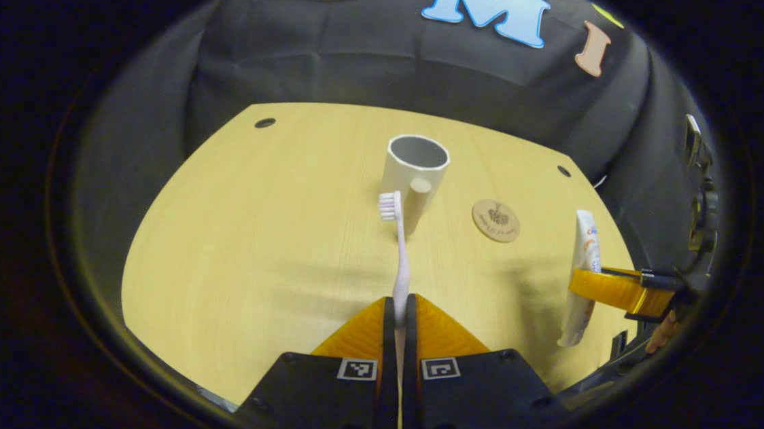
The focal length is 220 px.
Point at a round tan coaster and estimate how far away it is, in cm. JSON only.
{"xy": [497, 222], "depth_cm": 32.1}
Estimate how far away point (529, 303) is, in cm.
23.2
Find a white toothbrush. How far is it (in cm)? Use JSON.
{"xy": [401, 296], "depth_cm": 12.9}
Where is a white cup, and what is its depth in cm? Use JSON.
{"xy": [419, 159], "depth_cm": 29.5}
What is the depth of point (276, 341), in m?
0.16
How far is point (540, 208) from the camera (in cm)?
36.5
